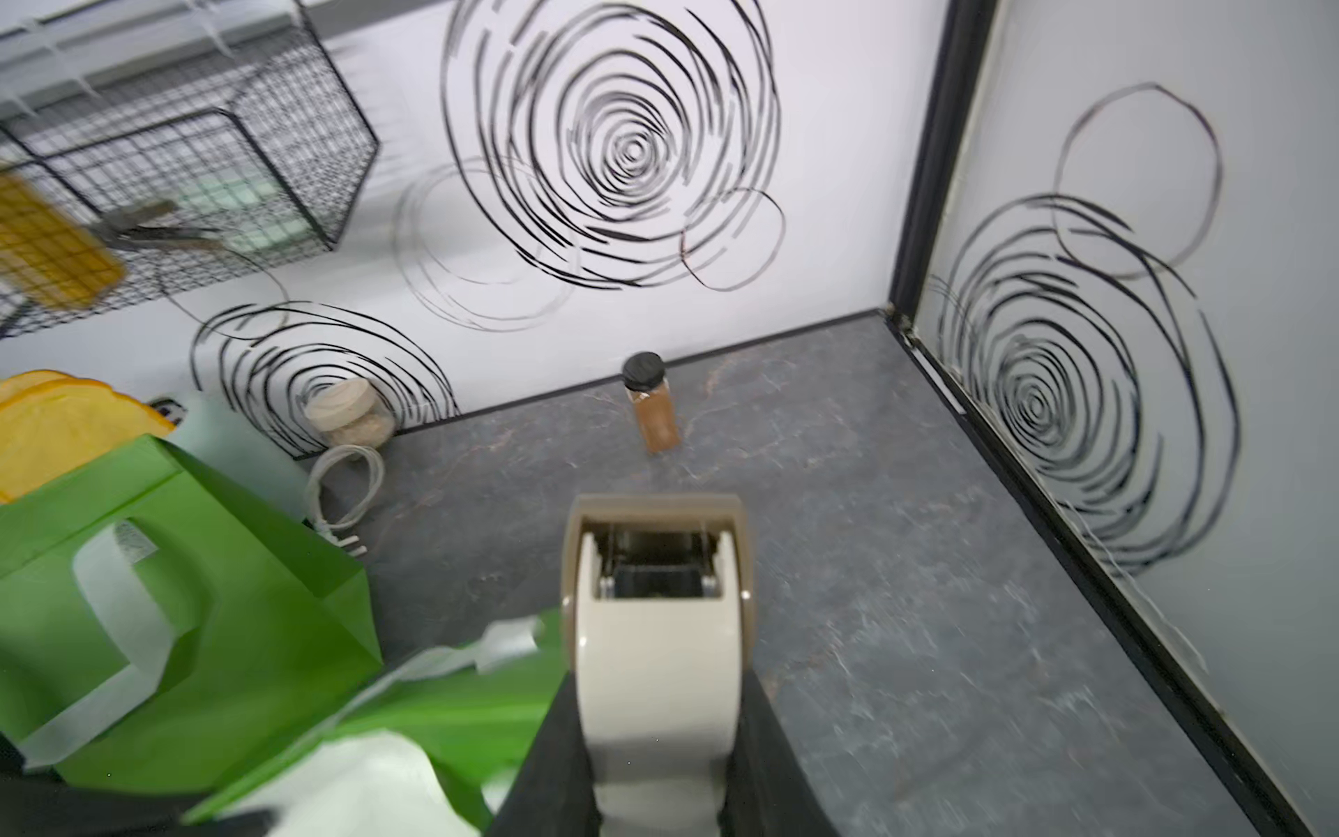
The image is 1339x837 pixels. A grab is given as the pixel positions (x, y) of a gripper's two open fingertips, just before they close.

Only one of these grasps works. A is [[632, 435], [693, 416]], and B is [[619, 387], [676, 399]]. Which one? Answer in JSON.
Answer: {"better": "B", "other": "misses"}

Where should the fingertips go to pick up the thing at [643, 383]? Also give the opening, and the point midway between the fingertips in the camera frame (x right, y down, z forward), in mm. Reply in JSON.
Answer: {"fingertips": [[619, 399], [676, 381]], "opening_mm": 62, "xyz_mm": [-8, -25, 483]}

